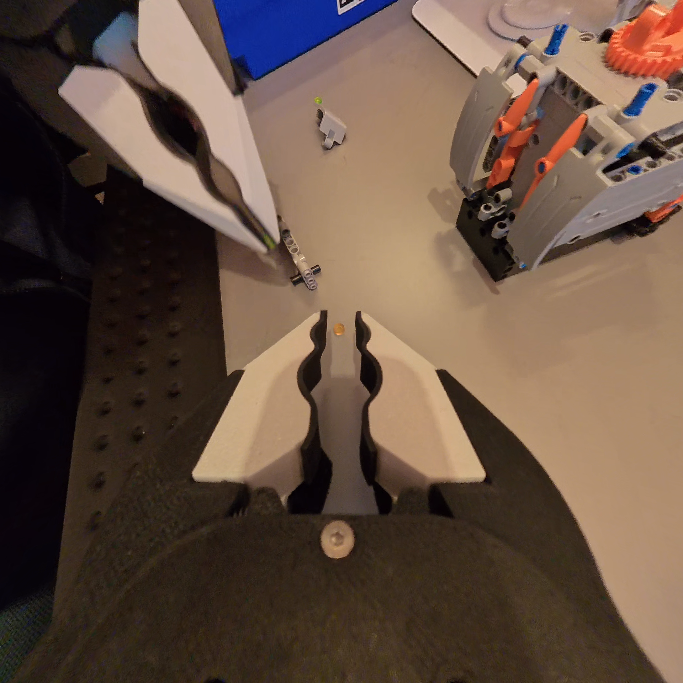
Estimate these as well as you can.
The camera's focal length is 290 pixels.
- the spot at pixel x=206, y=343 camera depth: 19.9 cm
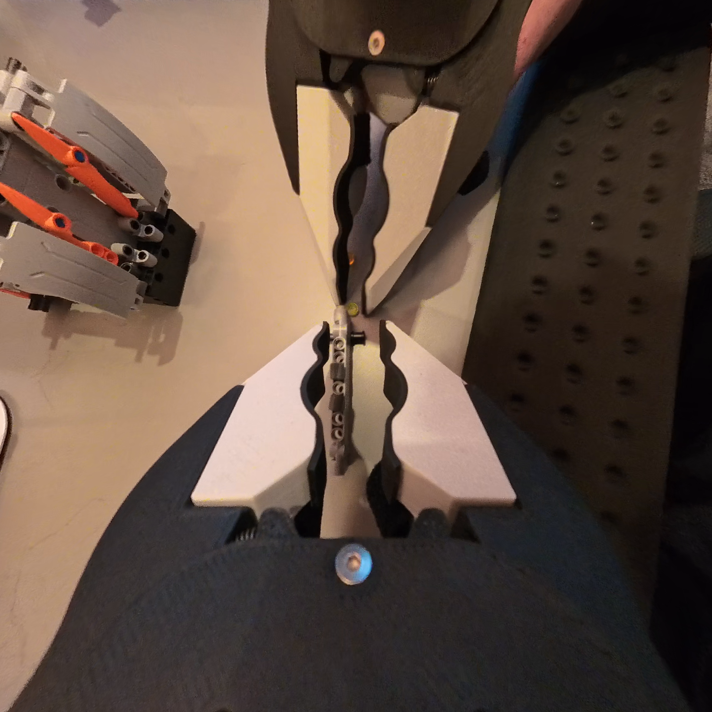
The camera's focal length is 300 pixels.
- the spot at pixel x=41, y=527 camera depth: 18.5 cm
